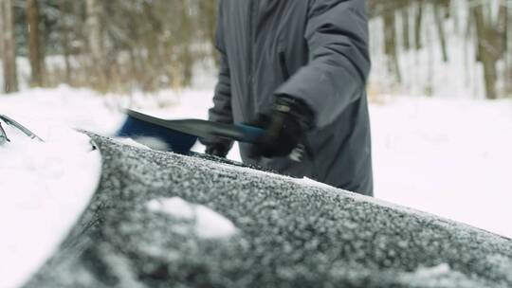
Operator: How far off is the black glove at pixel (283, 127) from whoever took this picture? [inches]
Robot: About 85.3 inches.
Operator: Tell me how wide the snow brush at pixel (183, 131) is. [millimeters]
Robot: About 91 millimeters.
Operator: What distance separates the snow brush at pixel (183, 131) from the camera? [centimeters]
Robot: About 214.1 centimeters.
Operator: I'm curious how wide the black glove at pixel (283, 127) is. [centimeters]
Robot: About 12.5 centimeters.
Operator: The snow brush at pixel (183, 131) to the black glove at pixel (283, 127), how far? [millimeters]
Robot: About 264 millimeters.
